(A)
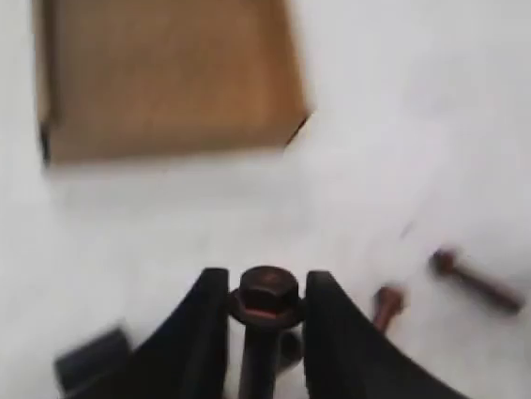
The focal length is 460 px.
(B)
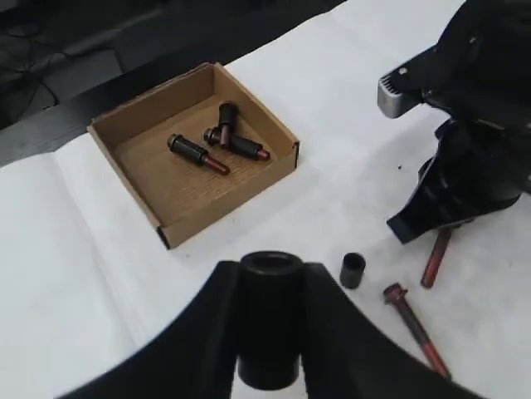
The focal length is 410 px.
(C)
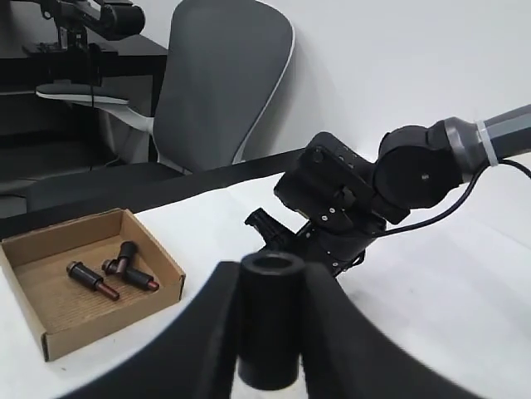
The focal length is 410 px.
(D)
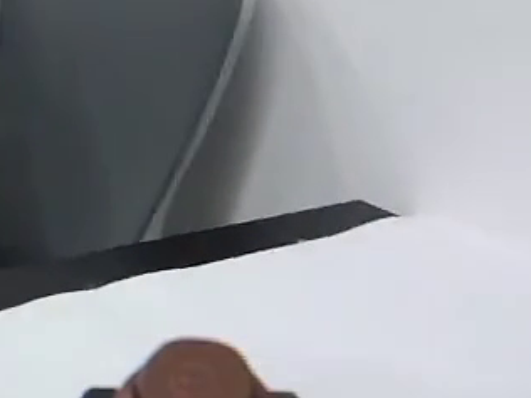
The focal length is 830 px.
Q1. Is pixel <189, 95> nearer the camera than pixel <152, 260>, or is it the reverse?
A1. pixel <152, 260>

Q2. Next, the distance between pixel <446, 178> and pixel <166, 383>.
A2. 74.5 centimeters

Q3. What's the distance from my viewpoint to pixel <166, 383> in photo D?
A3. 9.7 centimeters

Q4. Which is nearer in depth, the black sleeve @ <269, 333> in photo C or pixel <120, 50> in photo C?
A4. the black sleeve @ <269, 333> in photo C

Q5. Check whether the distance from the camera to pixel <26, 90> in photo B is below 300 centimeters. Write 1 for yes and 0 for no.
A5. 1

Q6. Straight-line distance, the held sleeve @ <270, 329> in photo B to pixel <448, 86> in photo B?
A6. 21.2 centimeters

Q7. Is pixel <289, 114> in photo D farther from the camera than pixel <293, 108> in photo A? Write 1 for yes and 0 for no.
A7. 1

